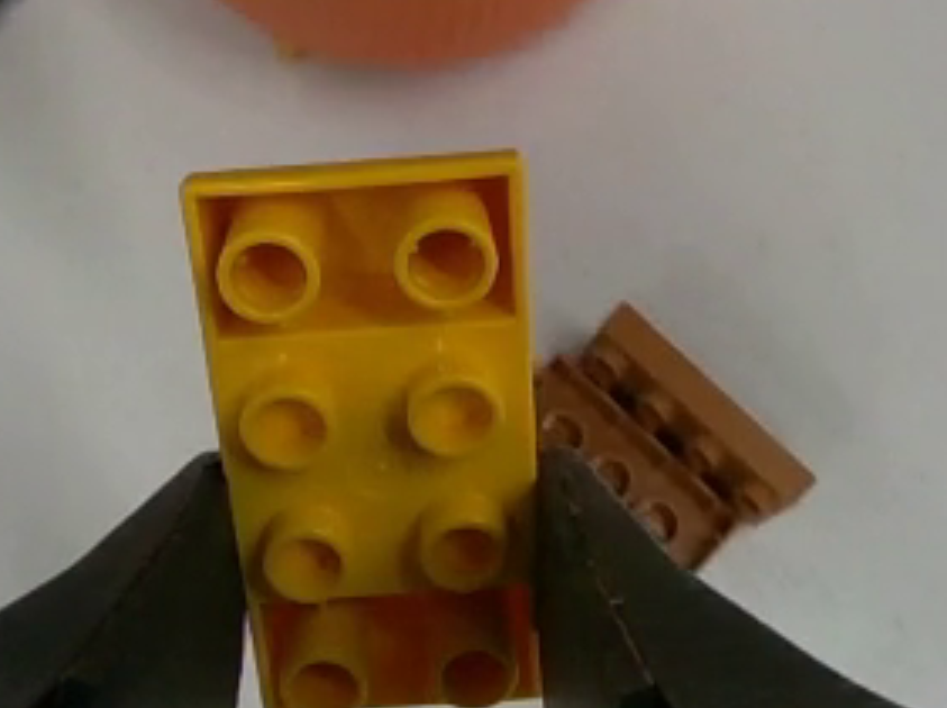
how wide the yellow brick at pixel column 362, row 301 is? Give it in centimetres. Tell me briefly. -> 3.1 centimetres or so.
